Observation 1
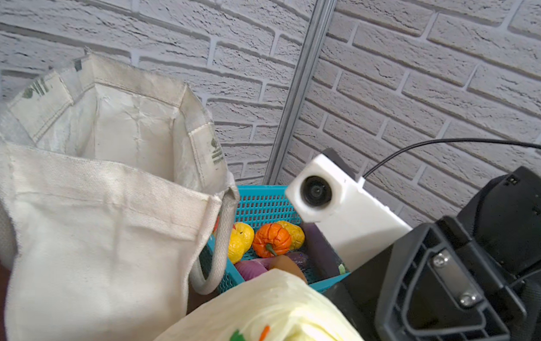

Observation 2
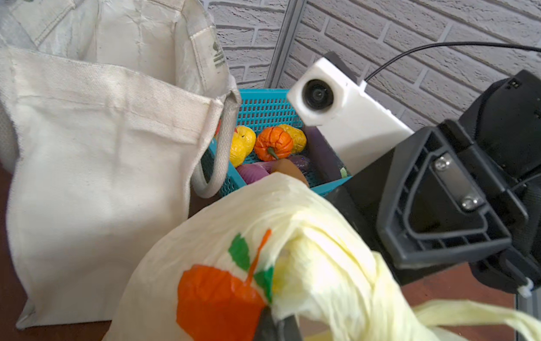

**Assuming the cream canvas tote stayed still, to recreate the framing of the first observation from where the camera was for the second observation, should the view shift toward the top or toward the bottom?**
toward the top

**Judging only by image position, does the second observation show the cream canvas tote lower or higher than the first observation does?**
higher

